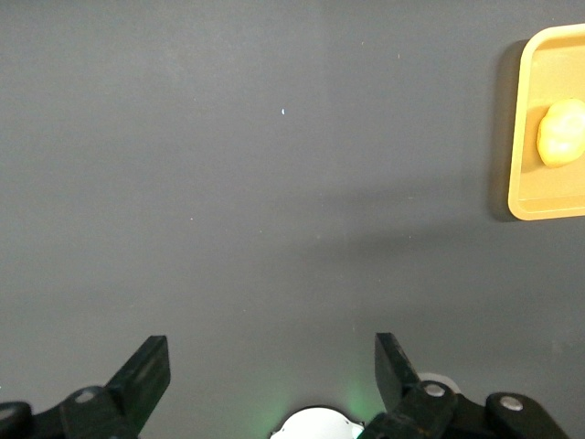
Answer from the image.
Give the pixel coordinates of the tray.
536,198
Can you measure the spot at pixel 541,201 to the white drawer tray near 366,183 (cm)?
not in view
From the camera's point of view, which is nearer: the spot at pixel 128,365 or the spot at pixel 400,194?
spot at pixel 128,365
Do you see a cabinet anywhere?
no
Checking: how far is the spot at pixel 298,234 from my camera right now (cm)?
57
